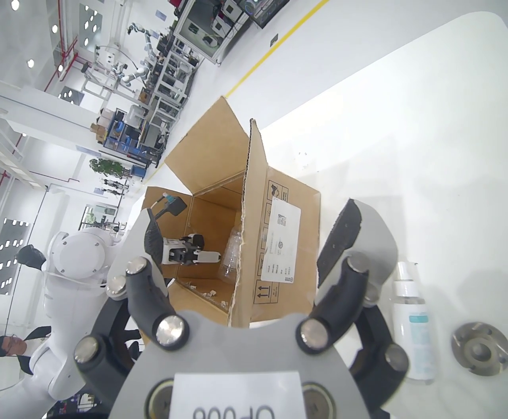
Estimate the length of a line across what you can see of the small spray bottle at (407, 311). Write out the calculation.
True size ≈ 15.3 cm
Endpoints: (400, 262), (419, 383)
Apparent size = √((419 - 400)² + (383 - 262)²) = 122 px
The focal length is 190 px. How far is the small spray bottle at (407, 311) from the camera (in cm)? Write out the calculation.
Distance from the camera = focal length · true size / apparent size = 190 · 15.3 / 122 = 23.8 cm
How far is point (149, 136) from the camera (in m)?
5.28
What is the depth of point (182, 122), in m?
4.62
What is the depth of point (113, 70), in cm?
446.7
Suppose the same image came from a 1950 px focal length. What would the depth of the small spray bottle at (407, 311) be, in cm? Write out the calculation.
Distance from the camera = focal length · true size / apparent size = 1950 · 15.3 / 122 = 244.5 cm
